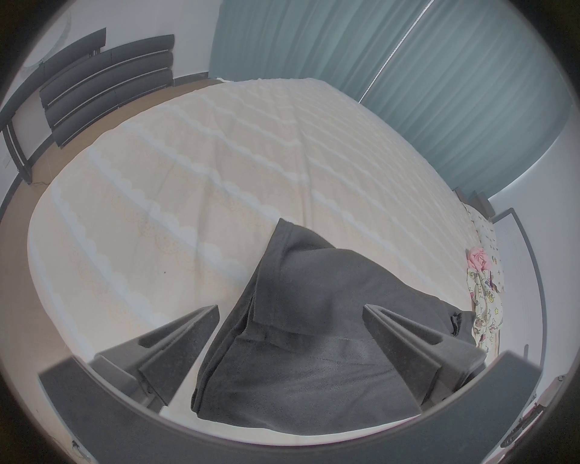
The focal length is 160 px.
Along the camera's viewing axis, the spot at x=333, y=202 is twenty-three centimetres out.
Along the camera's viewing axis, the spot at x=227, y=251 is fourteen centimetres out.
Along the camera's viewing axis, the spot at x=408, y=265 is twenty-four centimetres out.
